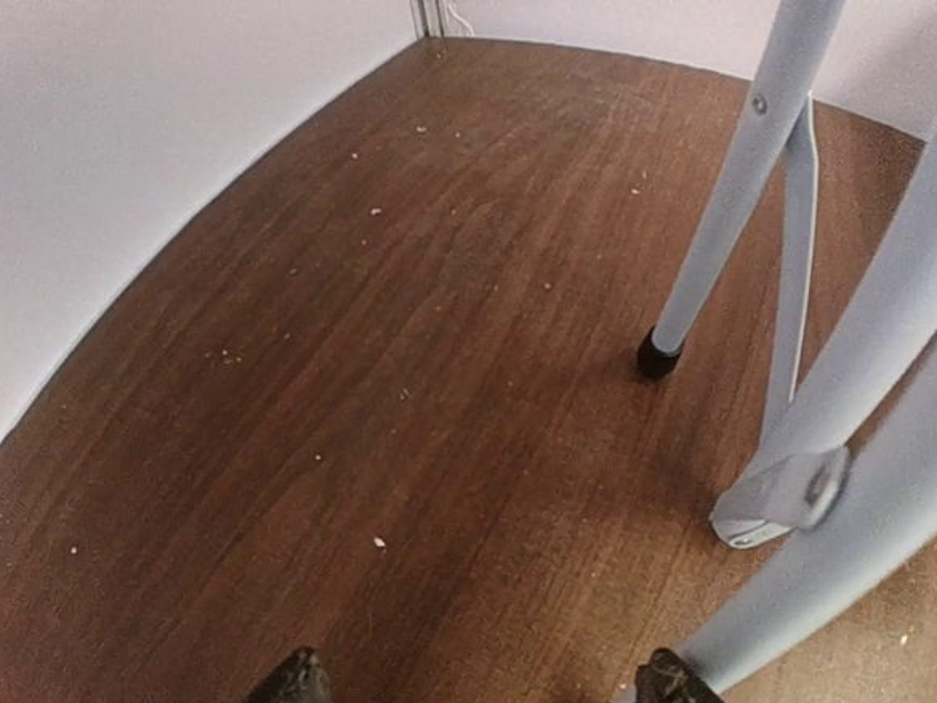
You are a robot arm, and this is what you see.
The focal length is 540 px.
If a tool sits on the right side of the tripod at pixel x=856, y=516 in the camera's view and pushes it sideways, will the tripod at pixel x=856, y=516 move away from the gripper?
no

Seen through the back of a slide of this image, which side holds the thin white rod at pixel x=803, y=28, right or left?
left

In a depth map from this camera where larger values mean farther, would the tripod at pixel x=856, y=516 have a smaller value than the thin white rod at pixel x=803, y=28?
yes

Which way should the gripper move sideways to back away from the tripod at pixel x=856, y=516, right or left, from the camera's view?
left

For the thin white rod at pixel x=803, y=28 to stay on its side of the gripper but get farther away, must it move right or left in the camera's view?
right

